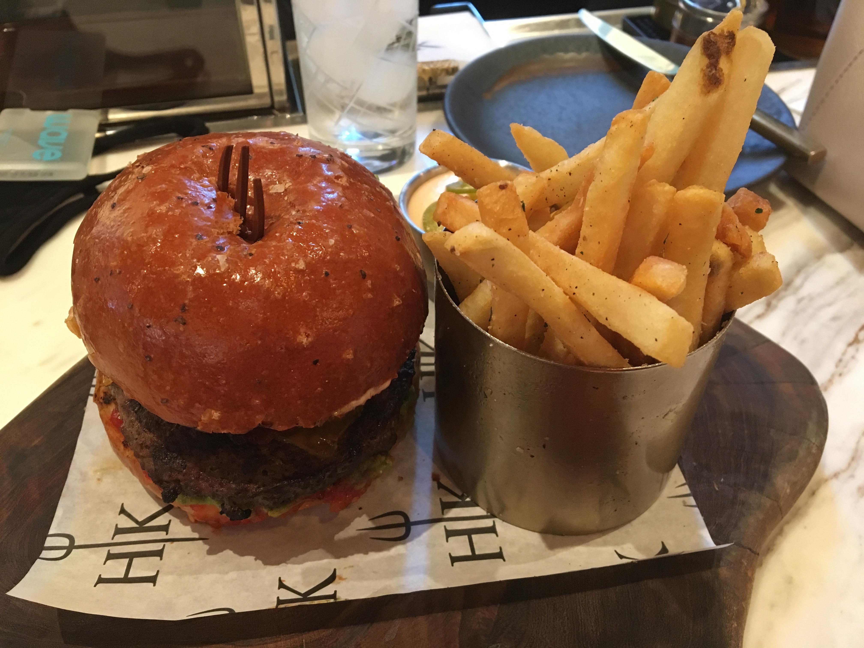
(1) Between the bottom bun and the blue ceramic plate, which is at greater depth?
a) the bottom bun
b) the blue ceramic plate
Solution: b) the blue ceramic plate
(2) Tell me the distance between the camera and the beef patty.
a) 40.8 cm
b) 26.2 cm
Solution: b) 26.2 cm
(3) I'm wondering how far the metal fry cup at (556, 428) is from the burger at (251, 322).
a) 17.7 cm
b) 9.2 cm
Solution: b) 9.2 cm
